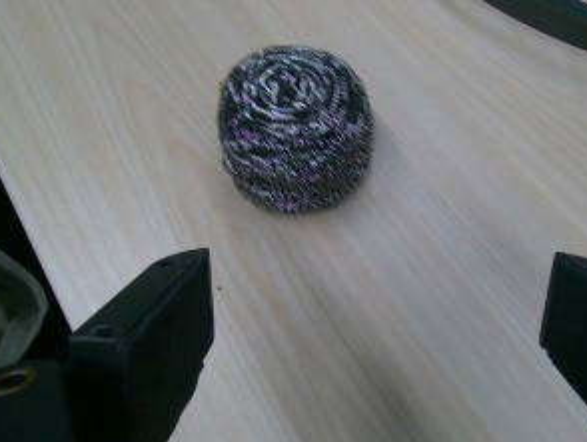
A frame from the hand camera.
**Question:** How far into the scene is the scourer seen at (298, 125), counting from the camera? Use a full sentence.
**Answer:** In camera coordinates, the scourer seen at (298, 125) has a depth of 149mm.

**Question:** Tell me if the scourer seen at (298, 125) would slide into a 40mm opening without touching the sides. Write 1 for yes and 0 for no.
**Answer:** 0

